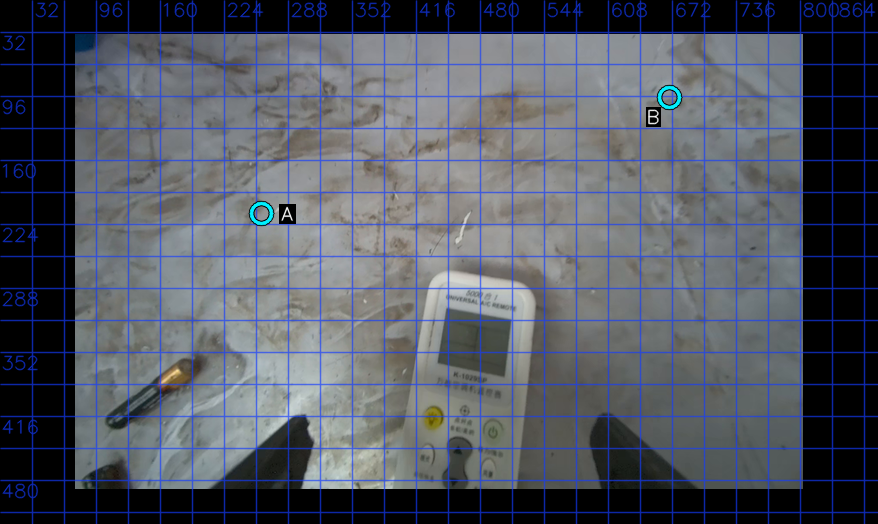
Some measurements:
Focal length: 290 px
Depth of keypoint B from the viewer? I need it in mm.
approximately 162 mm
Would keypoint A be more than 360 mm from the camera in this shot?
no
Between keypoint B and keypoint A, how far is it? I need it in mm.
approximately 246 mm
